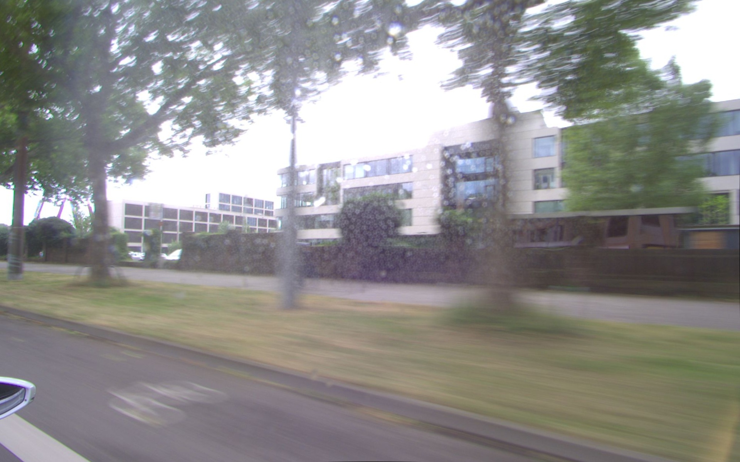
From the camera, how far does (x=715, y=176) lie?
37.2 metres

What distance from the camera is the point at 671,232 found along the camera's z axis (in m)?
12.8

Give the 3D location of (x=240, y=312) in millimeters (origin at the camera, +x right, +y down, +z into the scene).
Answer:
(-2873, 1566, 8339)

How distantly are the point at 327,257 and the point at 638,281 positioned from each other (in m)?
12.9

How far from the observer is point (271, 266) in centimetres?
2120

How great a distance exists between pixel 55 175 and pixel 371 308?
1235 inches

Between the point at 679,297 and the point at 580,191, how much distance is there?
45.2 ft

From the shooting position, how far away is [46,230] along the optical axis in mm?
37857

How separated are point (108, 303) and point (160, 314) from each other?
8.74 feet

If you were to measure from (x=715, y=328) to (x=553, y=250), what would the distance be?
21.7 ft

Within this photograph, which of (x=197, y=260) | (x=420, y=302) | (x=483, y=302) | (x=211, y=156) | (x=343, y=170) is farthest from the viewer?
(x=343, y=170)

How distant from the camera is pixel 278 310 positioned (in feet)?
29.4

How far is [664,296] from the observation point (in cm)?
1182

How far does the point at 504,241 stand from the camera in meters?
6.18

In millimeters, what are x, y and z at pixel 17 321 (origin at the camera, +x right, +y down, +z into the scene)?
(-7127, 1618, 7643)

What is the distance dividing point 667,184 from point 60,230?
49.6 metres

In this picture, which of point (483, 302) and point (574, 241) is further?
point (574, 241)

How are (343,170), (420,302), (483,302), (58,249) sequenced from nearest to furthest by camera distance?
(483,302), (420,302), (58,249), (343,170)

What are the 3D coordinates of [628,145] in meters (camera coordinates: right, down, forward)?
(14.12, -4.86, 20.71)

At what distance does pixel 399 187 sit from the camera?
56311 millimetres

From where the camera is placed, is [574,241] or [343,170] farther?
[343,170]

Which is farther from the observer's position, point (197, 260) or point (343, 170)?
point (343, 170)

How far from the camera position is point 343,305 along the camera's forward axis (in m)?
10.0
